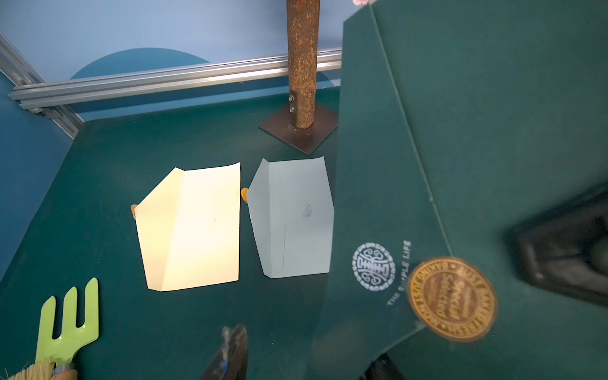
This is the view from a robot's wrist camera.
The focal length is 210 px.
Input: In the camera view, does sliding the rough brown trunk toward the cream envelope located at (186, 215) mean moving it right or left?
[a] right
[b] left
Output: [b]
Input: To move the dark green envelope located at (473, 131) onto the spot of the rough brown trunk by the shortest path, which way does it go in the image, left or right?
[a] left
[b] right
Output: [a]
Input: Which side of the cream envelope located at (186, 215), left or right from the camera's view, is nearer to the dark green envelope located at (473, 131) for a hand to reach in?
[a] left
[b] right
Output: [b]
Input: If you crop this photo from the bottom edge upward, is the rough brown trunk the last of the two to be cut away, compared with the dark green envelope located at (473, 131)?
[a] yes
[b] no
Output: [a]
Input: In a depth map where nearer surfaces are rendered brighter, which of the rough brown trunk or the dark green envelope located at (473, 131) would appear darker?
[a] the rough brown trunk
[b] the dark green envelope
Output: [a]
